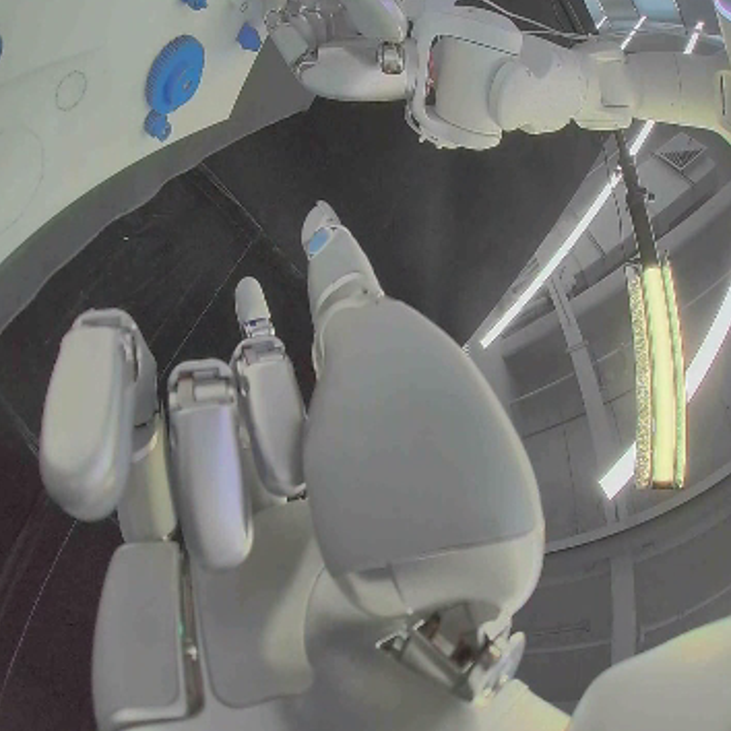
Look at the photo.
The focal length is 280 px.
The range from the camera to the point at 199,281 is 0.8 metres.
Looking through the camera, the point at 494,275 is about 1.3 metres away.
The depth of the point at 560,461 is 2.4 metres.
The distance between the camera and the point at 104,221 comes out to 0.2 metres.
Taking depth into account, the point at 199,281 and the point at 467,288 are 1.1 metres apart.
